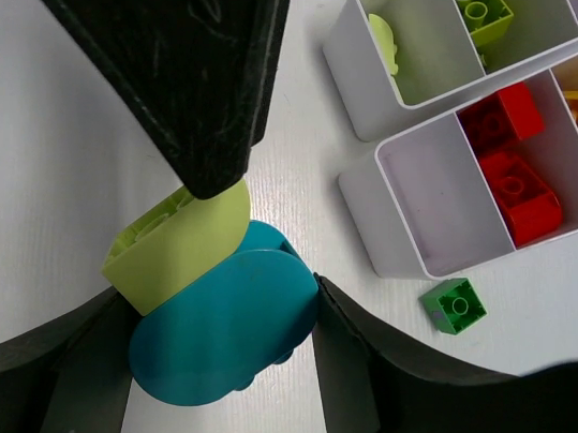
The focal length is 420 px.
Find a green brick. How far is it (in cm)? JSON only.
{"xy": [454, 307], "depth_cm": 31.5}
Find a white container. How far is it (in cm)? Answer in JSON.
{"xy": [442, 76], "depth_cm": 28.9}
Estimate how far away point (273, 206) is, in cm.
32.4
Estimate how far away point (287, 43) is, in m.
0.340
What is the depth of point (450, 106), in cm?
27.3
